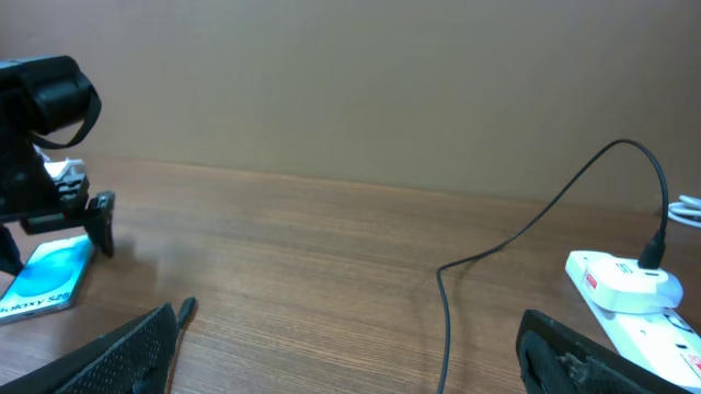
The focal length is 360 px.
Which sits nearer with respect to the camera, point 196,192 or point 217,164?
point 196,192

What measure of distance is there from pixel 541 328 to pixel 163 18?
73.5 centimetres

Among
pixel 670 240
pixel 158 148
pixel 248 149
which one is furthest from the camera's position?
pixel 158 148

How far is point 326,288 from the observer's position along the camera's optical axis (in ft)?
1.274

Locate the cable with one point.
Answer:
[447, 331]

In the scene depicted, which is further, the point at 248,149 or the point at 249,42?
the point at 248,149

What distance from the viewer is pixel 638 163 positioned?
1.714ft

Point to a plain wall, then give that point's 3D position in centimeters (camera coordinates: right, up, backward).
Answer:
[351, 76], at (0.6, 19.5, -57.7)

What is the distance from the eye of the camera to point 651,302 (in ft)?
1.003

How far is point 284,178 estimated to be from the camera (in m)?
0.668

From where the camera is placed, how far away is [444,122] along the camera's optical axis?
0.570 metres

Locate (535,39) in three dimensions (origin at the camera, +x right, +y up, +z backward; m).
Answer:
(0.260, 0.216, -0.488)

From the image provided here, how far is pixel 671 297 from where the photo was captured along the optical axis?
30.6 centimetres

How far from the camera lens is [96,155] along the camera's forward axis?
79.2cm

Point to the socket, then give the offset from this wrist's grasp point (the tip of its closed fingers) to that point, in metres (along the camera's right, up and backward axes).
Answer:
[624,287], offset (0.244, -0.045, -0.213)

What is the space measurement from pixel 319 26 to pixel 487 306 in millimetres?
466

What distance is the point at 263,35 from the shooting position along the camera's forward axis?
1.924ft

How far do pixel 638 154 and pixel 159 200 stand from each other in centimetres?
74.7

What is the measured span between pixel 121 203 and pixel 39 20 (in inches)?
17.13

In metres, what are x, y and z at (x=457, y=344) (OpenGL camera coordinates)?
(0.099, -0.133, -0.318)

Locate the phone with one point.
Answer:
(49,278)
